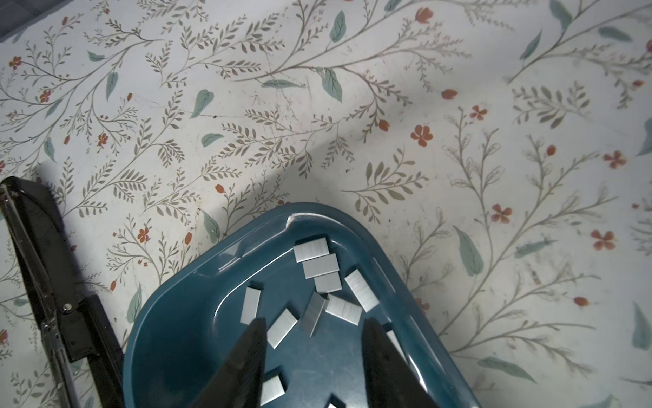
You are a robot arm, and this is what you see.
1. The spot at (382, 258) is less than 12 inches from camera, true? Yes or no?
yes
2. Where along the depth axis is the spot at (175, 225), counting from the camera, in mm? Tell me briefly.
In camera coordinates, the spot at (175, 225) has a depth of 214 millimetres.
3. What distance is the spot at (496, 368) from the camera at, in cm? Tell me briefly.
Along the camera's viewing axis, the spot at (496, 368) is 16.8 centimetres out.
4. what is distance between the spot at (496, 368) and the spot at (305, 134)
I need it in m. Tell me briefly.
distance from the spot at (496, 368) to the spot at (305, 134) is roughly 0.214 metres
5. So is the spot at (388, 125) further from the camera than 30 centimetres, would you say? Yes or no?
no
